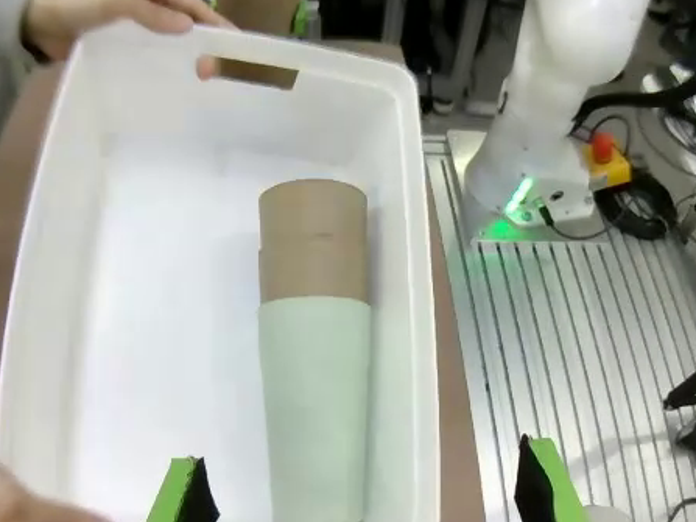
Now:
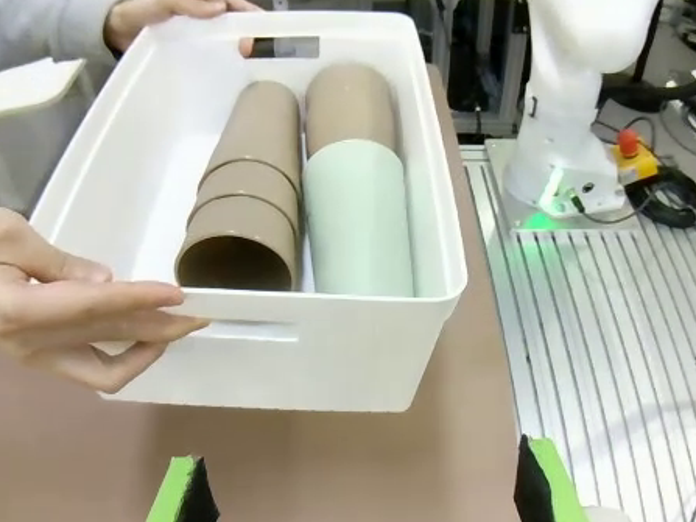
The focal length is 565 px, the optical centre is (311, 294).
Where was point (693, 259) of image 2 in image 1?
[661, 278]
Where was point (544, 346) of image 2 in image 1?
[503, 371]
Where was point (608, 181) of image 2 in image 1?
[578, 189]
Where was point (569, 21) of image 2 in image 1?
[564, 29]
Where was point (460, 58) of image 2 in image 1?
[413, 17]
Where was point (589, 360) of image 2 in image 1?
[550, 390]
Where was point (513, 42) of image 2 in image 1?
[471, 6]
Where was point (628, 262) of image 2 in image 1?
[594, 278]
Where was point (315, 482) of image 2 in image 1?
out of view
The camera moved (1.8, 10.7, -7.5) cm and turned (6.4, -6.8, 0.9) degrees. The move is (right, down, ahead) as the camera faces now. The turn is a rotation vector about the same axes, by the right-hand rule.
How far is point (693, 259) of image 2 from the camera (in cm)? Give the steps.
In image 1: (661, 278)
Lens distortion: too large to triangulate
Depth by eye ~ 81.3 cm
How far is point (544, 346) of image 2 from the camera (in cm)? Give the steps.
In image 1: (503, 371)
Lens distortion: too large to triangulate
Depth by eye ~ 73.5 cm
